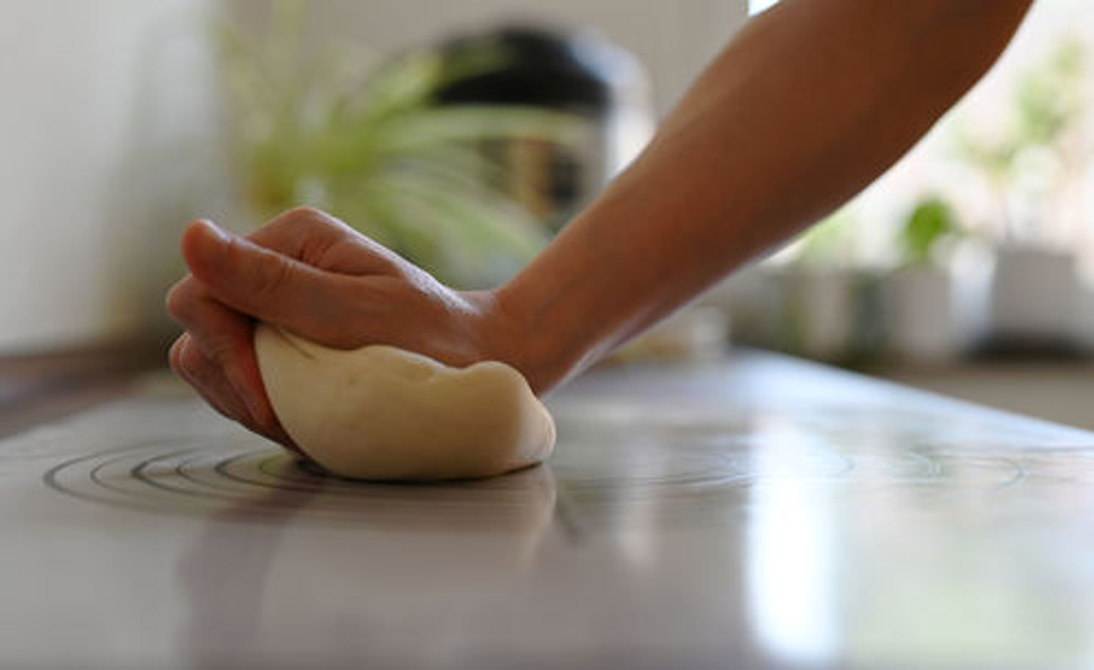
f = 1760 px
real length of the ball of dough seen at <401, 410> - 0.4 feet.
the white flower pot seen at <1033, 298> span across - 0.4 feet.
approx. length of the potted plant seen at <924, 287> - 0.6 feet.
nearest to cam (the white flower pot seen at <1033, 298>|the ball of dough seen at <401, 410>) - The ball of dough.
